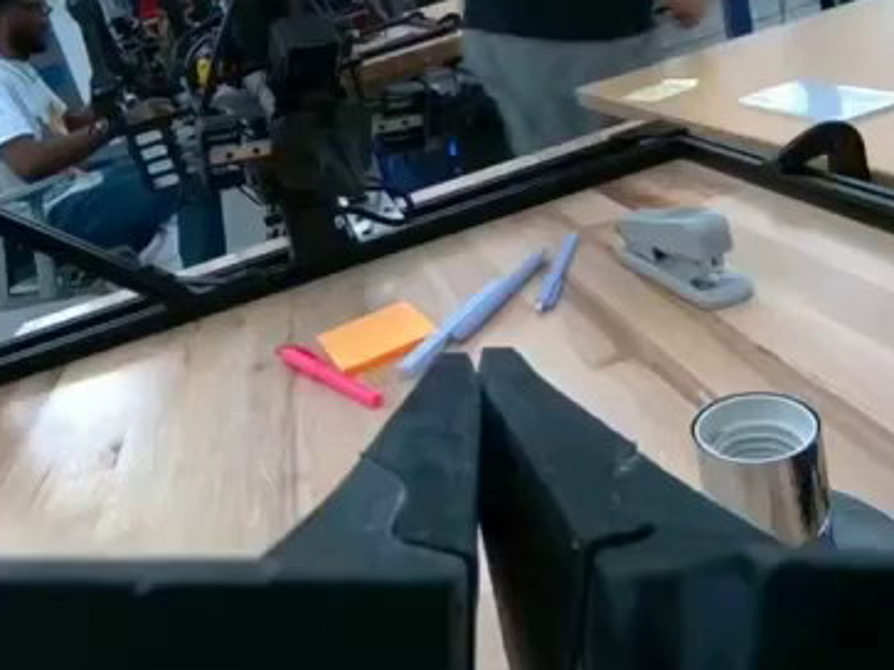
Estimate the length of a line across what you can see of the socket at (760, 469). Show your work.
Real size ≈ 3.7 cm
Endpoints: (702, 479), (824, 460)
Size in the image = √((824 - 702)² + (479 - 460)²) = 123 px
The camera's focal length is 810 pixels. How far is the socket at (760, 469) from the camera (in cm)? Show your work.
Distance from the camera = focal length × real size / size in the image = 810 × 3.7 / 123 = 24.4 cm
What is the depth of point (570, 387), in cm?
46.3
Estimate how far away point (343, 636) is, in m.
0.035
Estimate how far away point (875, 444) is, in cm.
35.3
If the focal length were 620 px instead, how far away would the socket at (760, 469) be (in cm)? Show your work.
Distance from the camera = focal length × real size / size in the image = 620 × 3.7 / 123 = 18.7 cm
